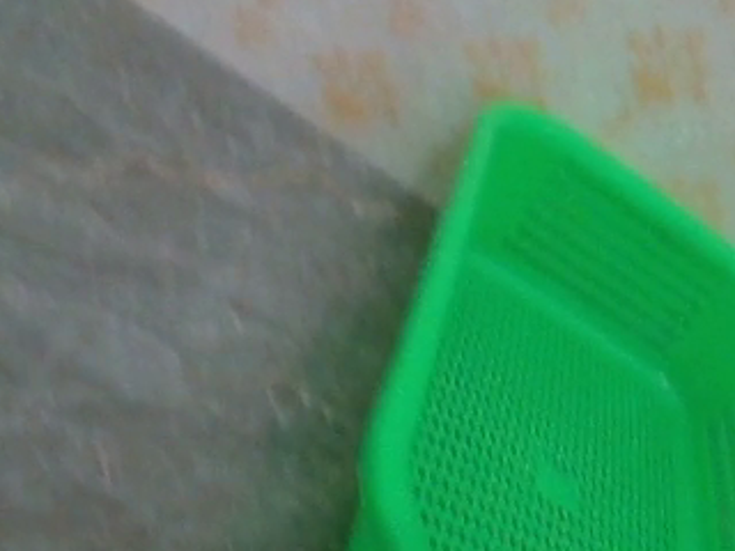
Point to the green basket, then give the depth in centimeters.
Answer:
(423, 384), 31.4 centimeters

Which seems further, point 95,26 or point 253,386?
point 95,26

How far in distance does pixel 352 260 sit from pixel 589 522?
0.191 metres

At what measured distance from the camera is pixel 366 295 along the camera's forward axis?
19.44 inches

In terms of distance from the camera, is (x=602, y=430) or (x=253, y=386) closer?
(x=253, y=386)

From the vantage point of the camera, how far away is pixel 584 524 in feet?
1.468

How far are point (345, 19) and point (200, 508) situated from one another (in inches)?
12.50

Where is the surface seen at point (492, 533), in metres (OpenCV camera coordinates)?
(0.058, 0.120, 0.410)

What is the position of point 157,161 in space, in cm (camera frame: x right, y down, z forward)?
(-10.5, -5.7, 48.1)

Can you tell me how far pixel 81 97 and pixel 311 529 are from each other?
10.03 inches

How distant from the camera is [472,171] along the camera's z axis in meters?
0.435

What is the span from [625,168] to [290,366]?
25.4 centimetres

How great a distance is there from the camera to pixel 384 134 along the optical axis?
58.4 centimetres

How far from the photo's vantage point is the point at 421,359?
0.322m

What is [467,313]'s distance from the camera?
20.56 inches

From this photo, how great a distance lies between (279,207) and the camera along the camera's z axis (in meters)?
0.509

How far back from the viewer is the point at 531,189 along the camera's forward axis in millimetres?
549

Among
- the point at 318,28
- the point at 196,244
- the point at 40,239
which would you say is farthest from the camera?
the point at 318,28
